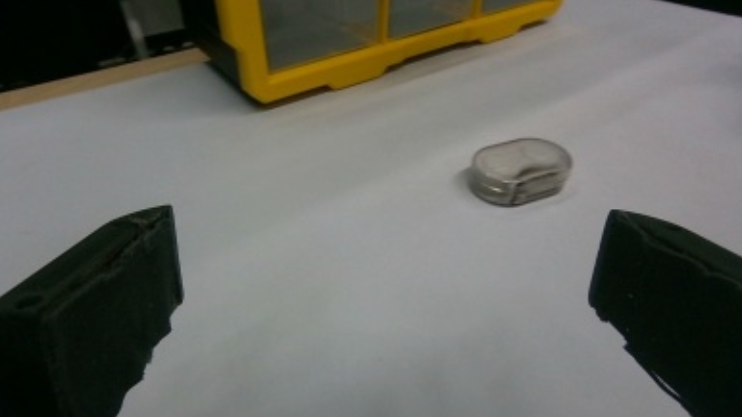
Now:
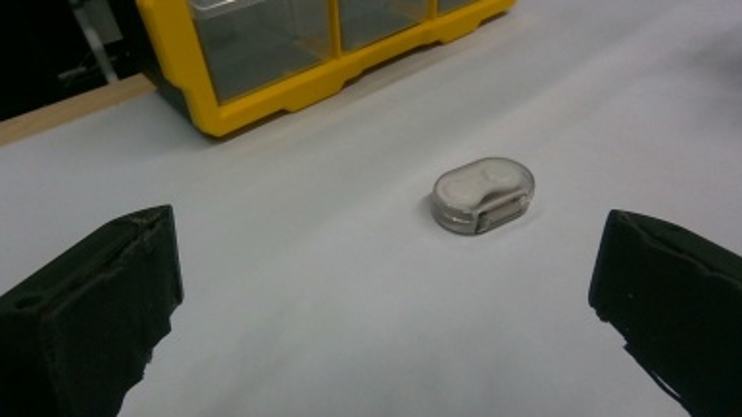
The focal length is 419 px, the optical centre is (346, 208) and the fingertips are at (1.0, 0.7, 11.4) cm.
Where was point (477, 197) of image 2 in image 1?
[515, 170]
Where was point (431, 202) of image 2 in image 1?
[469, 174]
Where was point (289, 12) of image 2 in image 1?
out of view
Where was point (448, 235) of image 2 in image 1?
[484, 205]
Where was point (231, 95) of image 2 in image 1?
[281, 65]
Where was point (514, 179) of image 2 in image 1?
[551, 158]
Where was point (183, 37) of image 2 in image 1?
out of view
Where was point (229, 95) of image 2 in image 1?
[279, 65]
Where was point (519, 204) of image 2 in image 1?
[556, 181]
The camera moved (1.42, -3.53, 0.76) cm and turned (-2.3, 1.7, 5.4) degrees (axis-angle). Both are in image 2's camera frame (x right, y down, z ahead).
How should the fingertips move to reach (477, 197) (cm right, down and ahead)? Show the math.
Same point in image 1: (515, 170)
Lens distortion: small
With the camera's turn undone = (515, 170) rotated by (2.3, -1.7, -5.4) degrees = (496, 138)
Disparity in y = 138 - 197 = -59 px
Pixels from centre = 138 - 208 = -70 px
Depth = (focal length * move down - pixels from centre * move ahead) / disparity = (419 * (-3.53) - (-70) * 0.76) / (-59) = (-1479.07 - (-53.2)) / (-59) = -1425.87 / (-59) = 24.2 cm
Right of the camera = (x - centre x) * depth / focal length = (477 - 346) * 24.2 / 419 = 7.6 cm
Down from the camera = (y - centre y) * depth / focal length = (197 - 208) * 24.2 / 419 = -0.6 cm
From the fingertips = (right, down, depth) - fingertips = (7.6, -0.6, 24.2) - (1.0, 0.7, 11.4) = (6.6, -1.3, 12.8) cm
If I closed now, would that point be between the fingertips? no
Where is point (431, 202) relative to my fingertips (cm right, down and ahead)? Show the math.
Same point in image 1: (469, 174)
Lens distortion: small
With the camera's turn undone = (469, 174) rotated by (2.3, -1.7, -5.4) degrees = (452, 147)
Disparity in y = 147 - 202 = -55 px
Pixels from centre = 147 - 208 = -61 px
Depth = (focal length * move down - pixels from centre * move ahead) / disparity = (419 * (-3.53) - (-61) * 0.76) / (-55) = (-1479.07 - (-46.36)) / (-55) = -1432.71 / (-55) = 26.0 cm
Right of the camera = (x - centre x) * depth / focal length = (431 - 346) * 26.0 / 419 = 5.3 cm
Down from the camera = (y - centre y) * depth / focal length = (202 - 208) * 26.0 / 419 = -0.4 cm
From the fingertips = (right, down, depth) - fingertips = (5.3, -0.4, 26.0) - (1.0, 0.7, 11.4) = (4.3, -1.1, 14.6) cm
If I closed now, would that point be between the fingertips? no
